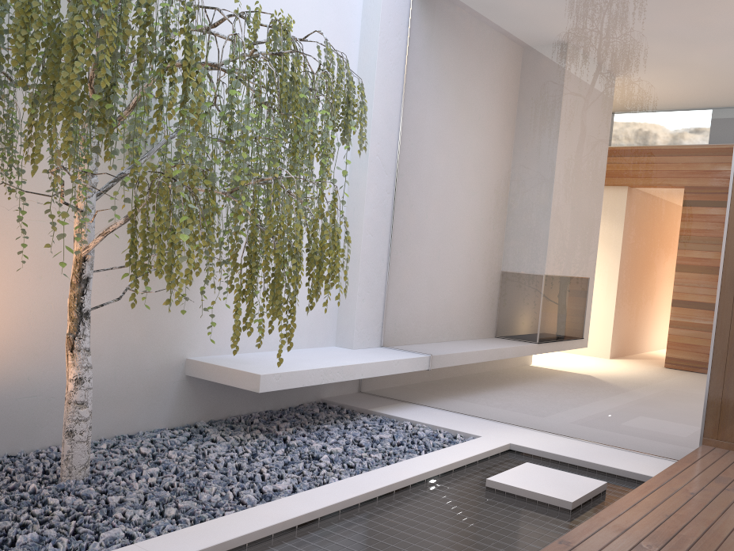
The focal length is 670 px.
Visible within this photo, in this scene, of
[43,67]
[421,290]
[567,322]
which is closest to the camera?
[43,67]

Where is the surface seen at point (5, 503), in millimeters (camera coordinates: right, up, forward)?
(-1404, -939, 3152)

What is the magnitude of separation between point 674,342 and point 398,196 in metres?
2.45

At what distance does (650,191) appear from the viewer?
3.82 m

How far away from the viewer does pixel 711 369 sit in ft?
11.5

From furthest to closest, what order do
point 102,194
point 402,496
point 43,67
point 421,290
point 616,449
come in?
point 421,290 > point 616,449 > point 102,194 > point 402,496 > point 43,67

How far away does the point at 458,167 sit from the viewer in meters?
4.87

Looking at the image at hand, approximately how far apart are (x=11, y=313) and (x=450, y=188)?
104 inches

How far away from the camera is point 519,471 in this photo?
11.3 feet

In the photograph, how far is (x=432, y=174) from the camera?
5.03 m

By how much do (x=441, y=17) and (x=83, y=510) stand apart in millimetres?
3827

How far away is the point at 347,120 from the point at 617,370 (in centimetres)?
216

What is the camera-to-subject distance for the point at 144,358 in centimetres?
425

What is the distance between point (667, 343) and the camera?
145 inches

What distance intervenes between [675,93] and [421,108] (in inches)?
78.0

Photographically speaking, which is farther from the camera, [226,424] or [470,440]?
[226,424]

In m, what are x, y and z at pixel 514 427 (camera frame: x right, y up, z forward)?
(0.99, -1.03, 4.42)

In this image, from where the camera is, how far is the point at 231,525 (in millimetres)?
2780

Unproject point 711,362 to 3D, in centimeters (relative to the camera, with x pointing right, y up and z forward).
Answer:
(196, -50, 349)

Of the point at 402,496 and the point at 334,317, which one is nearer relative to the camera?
the point at 402,496

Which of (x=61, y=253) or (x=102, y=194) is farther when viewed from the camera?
(x=61, y=253)

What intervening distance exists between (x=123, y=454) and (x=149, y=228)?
1598mm

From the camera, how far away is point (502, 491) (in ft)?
10.7
